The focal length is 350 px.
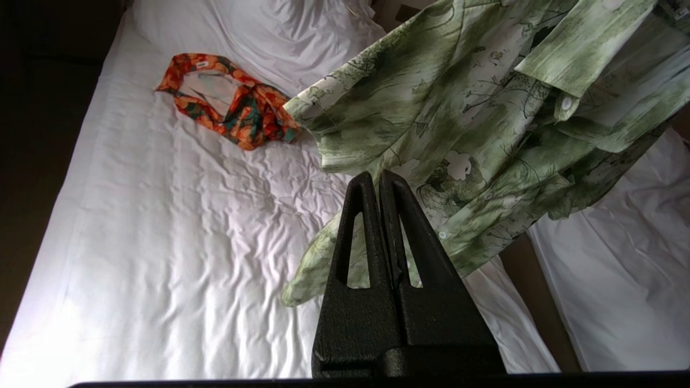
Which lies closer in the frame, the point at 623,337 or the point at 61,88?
the point at 623,337

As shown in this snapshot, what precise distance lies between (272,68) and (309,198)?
442mm

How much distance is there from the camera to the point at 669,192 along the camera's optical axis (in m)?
1.589

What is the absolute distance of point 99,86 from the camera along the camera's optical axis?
102.5 centimetres

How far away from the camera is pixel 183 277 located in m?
0.727

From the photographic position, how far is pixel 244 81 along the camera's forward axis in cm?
105.1

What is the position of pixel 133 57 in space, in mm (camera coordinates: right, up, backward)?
(-684, 458, -1123)

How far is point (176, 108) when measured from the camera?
40.95 inches

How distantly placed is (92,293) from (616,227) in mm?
1713

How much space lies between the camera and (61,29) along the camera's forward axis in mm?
1657

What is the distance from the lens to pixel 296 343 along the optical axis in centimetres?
71.6

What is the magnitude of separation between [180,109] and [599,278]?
62.23 inches

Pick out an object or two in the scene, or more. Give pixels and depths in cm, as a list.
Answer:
- orange-and-teal garment (232, 102): 100.2 cm
- pillow (270, 32): 105.0 cm

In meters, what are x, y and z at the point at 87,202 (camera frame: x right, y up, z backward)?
(-0.565, -0.009, -0.759)

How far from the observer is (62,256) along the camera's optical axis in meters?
0.671

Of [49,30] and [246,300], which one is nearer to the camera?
[246,300]

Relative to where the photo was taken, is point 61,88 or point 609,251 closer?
point 609,251

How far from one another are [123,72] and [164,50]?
15.2 cm
